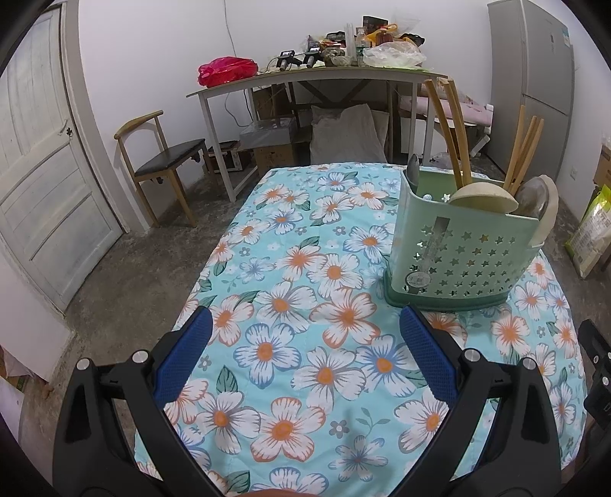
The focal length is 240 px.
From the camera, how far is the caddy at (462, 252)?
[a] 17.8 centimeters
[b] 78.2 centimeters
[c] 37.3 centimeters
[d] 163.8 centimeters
[a] 17.8 centimeters

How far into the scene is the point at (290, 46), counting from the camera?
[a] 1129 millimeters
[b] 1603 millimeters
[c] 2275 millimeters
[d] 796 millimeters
[b] 1603 millimeters

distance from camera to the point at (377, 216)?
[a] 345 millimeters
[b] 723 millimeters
[a] 345 millimeters

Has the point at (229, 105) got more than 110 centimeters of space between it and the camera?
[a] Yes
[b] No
[a] Yes

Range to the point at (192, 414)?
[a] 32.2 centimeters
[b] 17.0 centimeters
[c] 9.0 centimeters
[b] 17.0 centimeters

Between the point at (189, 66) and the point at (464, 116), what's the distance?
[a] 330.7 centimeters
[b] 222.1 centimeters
[b] 222.1 centimeters

